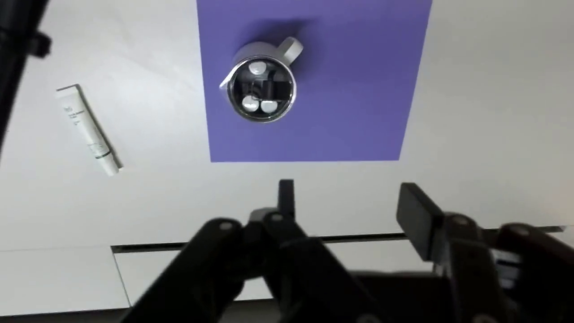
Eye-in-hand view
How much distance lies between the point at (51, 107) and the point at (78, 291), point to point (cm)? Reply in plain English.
Somewhere around 39.4 cm.
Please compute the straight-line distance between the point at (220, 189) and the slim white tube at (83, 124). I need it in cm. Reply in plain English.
Estimated: 23.1 cm.
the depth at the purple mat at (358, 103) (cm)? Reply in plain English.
Depth: 52.5 cm.
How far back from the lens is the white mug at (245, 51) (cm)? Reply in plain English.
Roughly 42.3 cm.
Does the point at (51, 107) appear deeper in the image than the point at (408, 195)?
Yes.
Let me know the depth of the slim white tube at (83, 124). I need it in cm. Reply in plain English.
48.2 cm from the camera.
